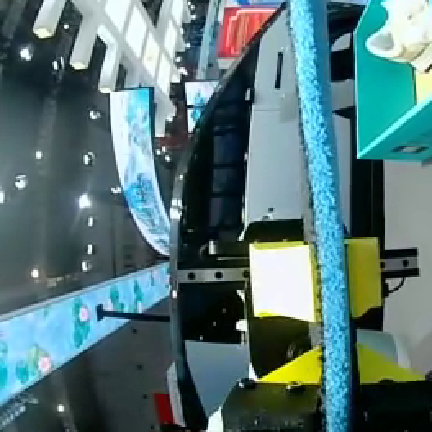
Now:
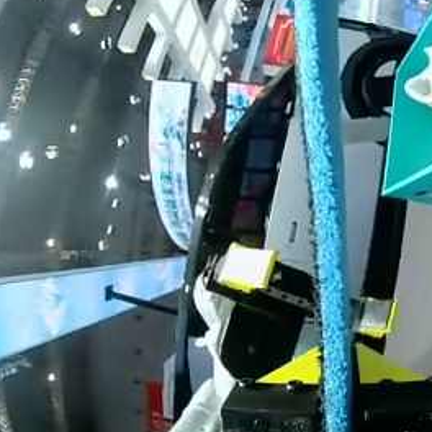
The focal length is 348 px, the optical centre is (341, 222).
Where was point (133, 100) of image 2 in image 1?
[93, 116]
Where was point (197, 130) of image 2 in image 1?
[160, 134]
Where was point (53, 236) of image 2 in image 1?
[36, 266]
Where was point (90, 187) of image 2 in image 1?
[64, 210]
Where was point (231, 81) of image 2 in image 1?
[188, 80]
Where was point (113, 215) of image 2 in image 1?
[91, 234]
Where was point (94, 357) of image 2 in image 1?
[98, 380]
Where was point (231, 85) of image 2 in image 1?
[188, 85]
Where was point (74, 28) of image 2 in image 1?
[25, 54]
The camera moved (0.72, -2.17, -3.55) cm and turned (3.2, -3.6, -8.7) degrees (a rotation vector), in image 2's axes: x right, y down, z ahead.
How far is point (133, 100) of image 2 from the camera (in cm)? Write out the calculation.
Same point in image 1: (93, 116)
Lens distortion: too large to triangulate
Estimated depth ≈ 595.8 cm
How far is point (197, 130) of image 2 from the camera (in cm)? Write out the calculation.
Same point in image 1: (160, 134)
Lens distortion: too large to triangulate
Estimated depth ≈ 681.7 cm
